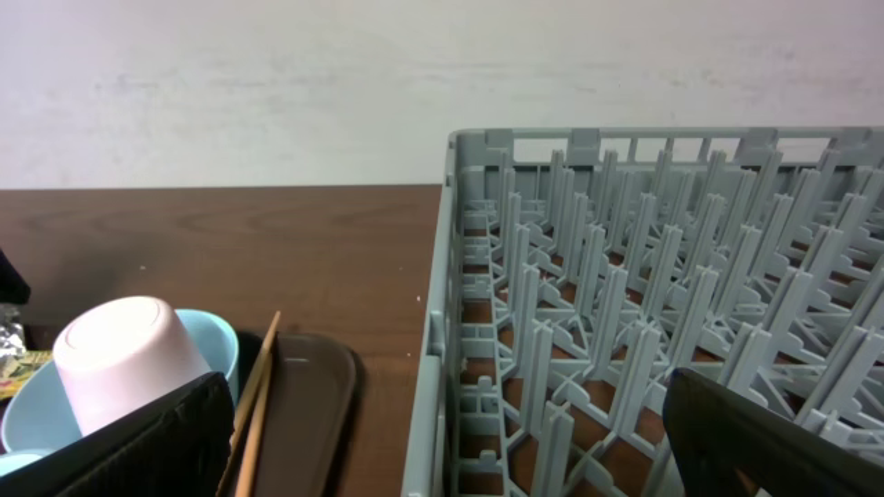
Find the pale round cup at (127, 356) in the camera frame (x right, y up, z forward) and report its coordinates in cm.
[-15.8, -5.6, 22.6]
